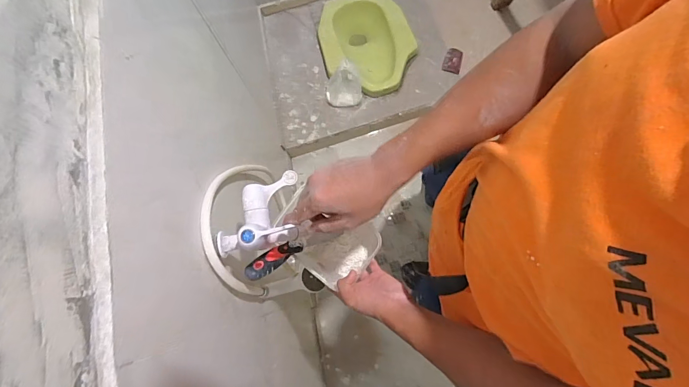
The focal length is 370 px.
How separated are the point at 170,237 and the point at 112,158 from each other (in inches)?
12.75

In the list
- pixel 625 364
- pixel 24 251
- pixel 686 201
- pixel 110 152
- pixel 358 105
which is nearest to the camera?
pixel 686 201

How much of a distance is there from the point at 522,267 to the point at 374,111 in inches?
45.46

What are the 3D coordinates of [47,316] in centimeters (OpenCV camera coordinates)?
(-21.5, 8.9, 26.6)

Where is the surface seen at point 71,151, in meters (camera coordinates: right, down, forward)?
(-0.240, -0.037, 0.323)

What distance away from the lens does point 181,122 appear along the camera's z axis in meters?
1.299

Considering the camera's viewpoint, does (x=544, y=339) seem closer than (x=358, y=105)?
Yes

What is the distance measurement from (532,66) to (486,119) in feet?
0.218

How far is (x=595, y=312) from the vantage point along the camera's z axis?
0.752ft

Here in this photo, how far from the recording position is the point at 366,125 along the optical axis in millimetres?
1423

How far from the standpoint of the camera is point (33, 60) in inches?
11.92

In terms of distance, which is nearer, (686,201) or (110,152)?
(686,201)

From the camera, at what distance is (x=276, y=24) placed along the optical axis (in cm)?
148.7

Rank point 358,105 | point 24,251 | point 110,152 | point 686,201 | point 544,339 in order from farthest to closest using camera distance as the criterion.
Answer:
1. point 358,105
2. point 110,152
3. point 544,339
4. point 24,251
5. point 686,201

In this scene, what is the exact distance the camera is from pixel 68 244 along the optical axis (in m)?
0.299

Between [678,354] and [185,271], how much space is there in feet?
4.399

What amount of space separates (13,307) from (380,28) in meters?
1.549

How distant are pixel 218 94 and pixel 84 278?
1152 mm

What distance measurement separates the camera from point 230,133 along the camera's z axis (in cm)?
136.1

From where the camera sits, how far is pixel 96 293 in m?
0.312

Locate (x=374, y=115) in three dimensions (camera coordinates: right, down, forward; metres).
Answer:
(0.113, -0.299, 1.404)

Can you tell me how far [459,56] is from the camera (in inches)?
56.47
